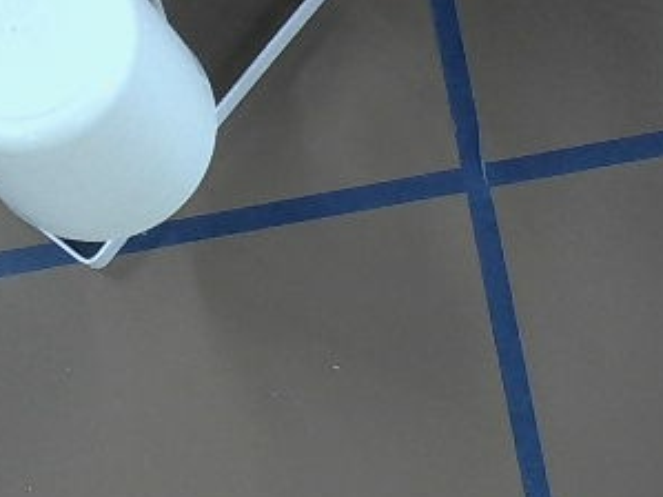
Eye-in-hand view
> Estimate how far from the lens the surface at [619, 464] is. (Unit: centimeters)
around 38.8 centimeters
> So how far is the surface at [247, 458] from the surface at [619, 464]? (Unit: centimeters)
around 14.3 centimeters
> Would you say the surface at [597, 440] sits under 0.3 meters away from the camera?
no
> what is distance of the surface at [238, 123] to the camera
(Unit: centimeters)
around 41.5 centimeters
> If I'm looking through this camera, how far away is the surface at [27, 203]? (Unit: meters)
around 0.290 meters
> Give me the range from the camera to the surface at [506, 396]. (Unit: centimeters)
around 39.4 centimeters
